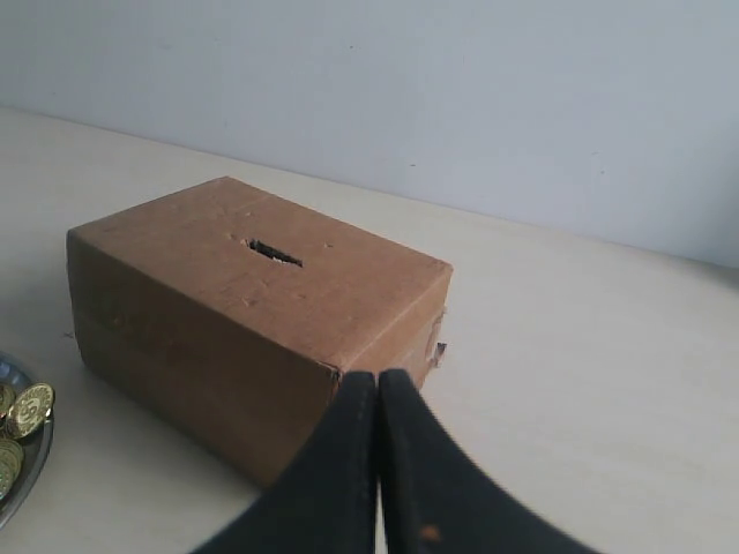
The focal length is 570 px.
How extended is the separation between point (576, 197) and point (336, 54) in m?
0.308

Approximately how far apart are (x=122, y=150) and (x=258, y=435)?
0.513m

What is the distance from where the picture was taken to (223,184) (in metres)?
0.414

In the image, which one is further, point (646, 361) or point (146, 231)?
point (646, 361)

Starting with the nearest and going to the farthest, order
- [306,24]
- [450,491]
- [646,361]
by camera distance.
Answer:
1. [450,491]
2. [646,361]
3. [306,24]

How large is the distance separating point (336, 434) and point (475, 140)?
57.6cm

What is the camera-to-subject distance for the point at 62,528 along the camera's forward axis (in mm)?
290

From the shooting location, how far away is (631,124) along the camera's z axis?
0.580 m

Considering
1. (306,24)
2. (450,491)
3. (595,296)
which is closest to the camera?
(450,491)

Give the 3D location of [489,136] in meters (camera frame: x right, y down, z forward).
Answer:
(0.133, -0.129, 0.624)

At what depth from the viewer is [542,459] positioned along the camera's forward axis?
1.213 feet

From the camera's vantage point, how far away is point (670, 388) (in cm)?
45.0

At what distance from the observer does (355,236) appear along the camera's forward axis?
1.212 ft

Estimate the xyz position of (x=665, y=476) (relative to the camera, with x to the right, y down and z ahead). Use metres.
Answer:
(0.193, 0.144, 0.373)

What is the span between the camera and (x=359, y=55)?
2.027ft

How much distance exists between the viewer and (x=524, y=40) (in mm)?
567

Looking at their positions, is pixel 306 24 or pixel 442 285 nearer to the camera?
pixel 442 285

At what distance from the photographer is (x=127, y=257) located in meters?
0.316

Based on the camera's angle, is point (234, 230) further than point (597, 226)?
No

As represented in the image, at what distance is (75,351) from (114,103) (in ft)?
1.439

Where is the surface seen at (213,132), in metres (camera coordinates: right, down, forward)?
(-0.193, -0.153, 0.713)

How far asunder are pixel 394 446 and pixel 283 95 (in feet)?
2.049

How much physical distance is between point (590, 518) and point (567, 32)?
17.01 inches
